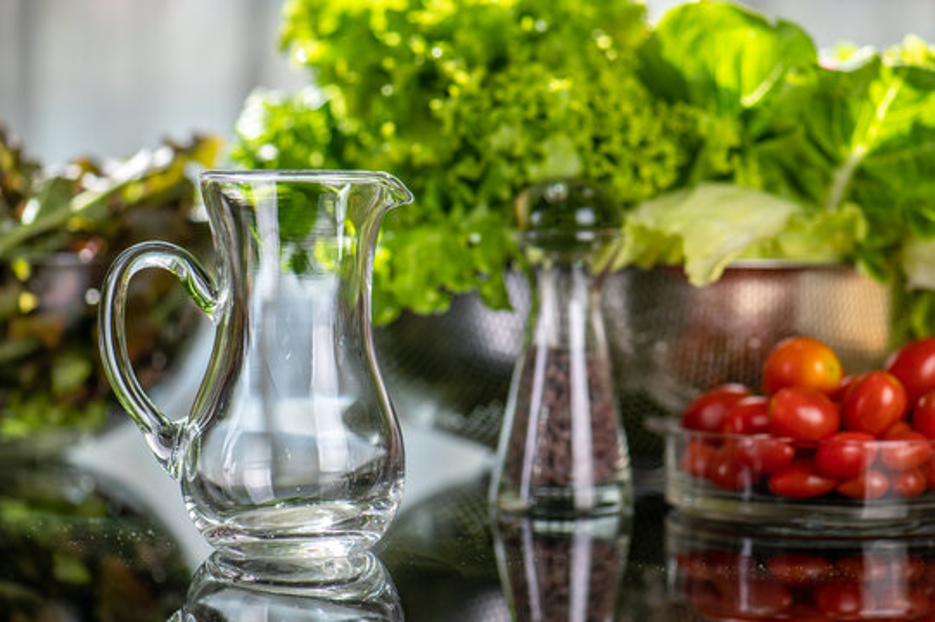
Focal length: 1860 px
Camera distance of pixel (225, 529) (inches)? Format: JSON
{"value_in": 24.8}
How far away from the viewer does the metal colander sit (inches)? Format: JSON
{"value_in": 32.4}
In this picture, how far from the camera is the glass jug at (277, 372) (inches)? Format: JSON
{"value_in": 24.6}
